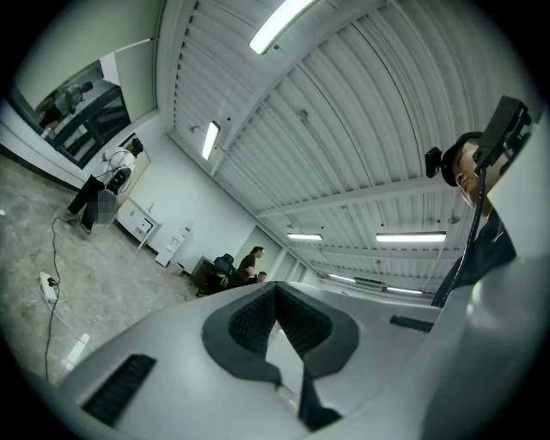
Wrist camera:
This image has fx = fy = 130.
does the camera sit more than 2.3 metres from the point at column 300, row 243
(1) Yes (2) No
(1)
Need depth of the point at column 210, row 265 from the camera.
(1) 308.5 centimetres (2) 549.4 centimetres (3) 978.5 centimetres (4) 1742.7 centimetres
(1)
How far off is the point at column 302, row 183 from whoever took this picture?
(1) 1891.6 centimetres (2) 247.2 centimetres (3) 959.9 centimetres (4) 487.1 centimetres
(2)
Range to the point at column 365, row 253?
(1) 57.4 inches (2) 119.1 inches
(2)
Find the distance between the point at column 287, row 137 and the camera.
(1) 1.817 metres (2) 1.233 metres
(1)
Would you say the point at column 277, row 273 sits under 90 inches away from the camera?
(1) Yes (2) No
(2)
